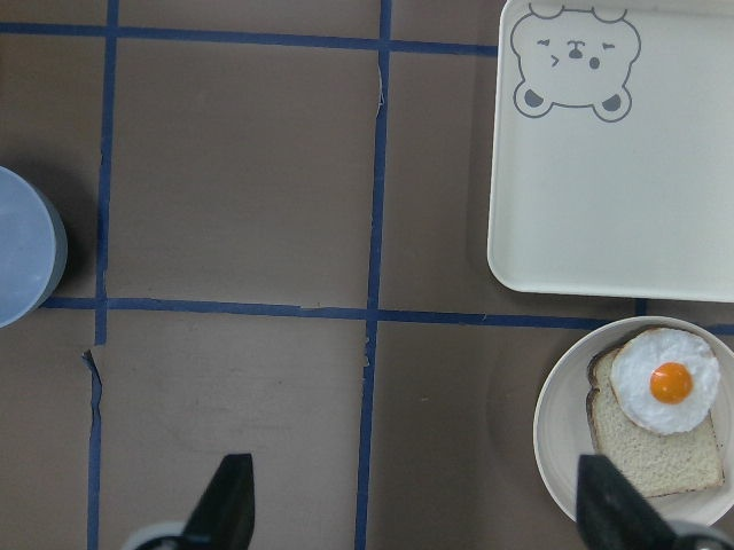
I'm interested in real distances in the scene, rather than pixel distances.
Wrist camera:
Distance from pixel (311,205) to pixel (216,164)?
=> approximately 3.6 in
Distance from pixel (52,445) to pixel (166,346)?
=> approximately 5.4 in
Distance from pixel (317,447) to pixel (48,151)?
=> approximately 14.0 in
